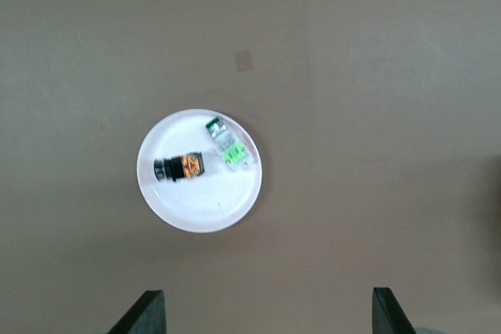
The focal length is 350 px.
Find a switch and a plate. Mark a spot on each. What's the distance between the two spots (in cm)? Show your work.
Switch: pixel (180, 168), depth ≈ 51.4 cm
Plate: pixel (201, 210), depth ≈ 55.2 cm
Offset in the image plane ≈ 7.0 cm
Depth offset = 55.2 - 51.4 = 3.8 cm
Straight-line distance = sqrt(offset in the image plane^2 + depth offset^2) = sqrt(7.0^2 + 3.8^2) = 8.0 cm
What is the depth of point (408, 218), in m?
0.566
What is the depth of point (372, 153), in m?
0.549
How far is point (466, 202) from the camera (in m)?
0.566
